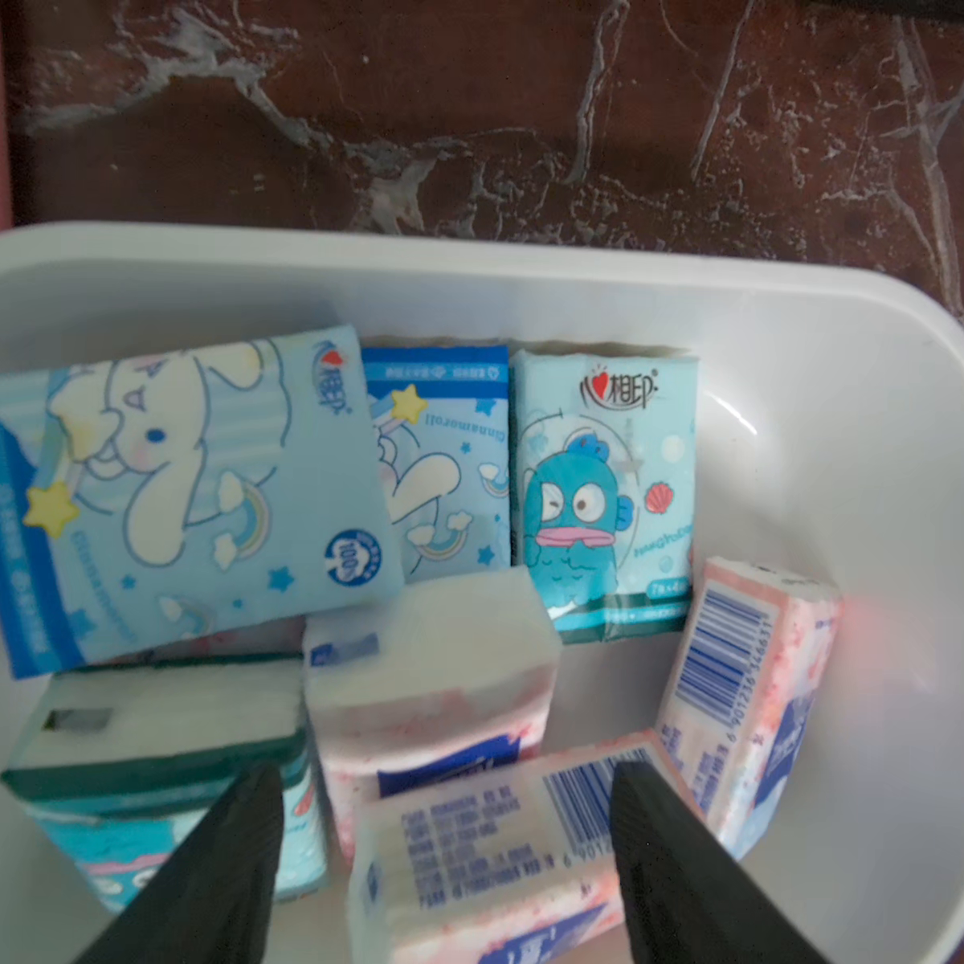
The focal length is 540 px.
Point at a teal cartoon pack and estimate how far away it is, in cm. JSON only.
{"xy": [176, 493], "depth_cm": 9.8}
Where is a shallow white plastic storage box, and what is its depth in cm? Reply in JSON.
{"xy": [856, 439], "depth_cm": 15.0}
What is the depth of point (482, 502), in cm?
13.9
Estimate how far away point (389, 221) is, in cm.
16.2
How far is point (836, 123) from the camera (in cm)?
18.7
